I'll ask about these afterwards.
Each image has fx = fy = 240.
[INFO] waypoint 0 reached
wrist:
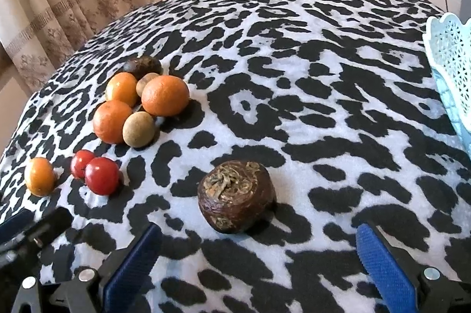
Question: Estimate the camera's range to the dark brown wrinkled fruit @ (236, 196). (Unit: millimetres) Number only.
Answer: 115

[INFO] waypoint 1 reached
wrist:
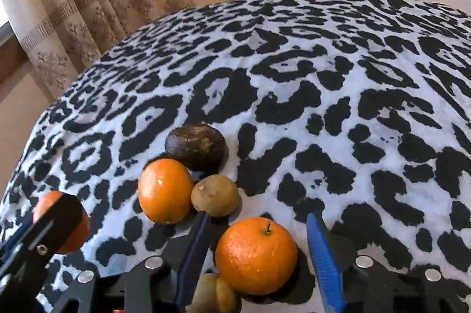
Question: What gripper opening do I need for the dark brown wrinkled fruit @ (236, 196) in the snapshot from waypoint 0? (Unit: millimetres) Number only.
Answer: 40

